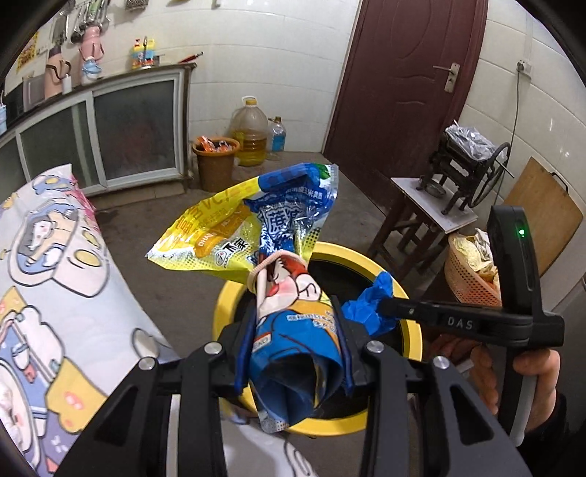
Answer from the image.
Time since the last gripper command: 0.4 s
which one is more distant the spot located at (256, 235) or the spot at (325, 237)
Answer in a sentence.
Of the spot located at (256, 235) and the spot at (325, 237), the more distant from the viewpoint is the spot at (325, 237).
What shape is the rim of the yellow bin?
Round, like a circle
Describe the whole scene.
A black gripper holds a crumpled, colourful plastic wrapper above a yellow bin with a dark inside. To the left is a table covered with a cartoon-patterned cloth, and behind it are a low cabinet, some bottles on the floor and a door. A person's hand is holding a black handle on the right.
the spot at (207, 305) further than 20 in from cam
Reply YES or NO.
YES
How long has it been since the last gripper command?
0.4 seconds
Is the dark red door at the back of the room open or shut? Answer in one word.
Shut
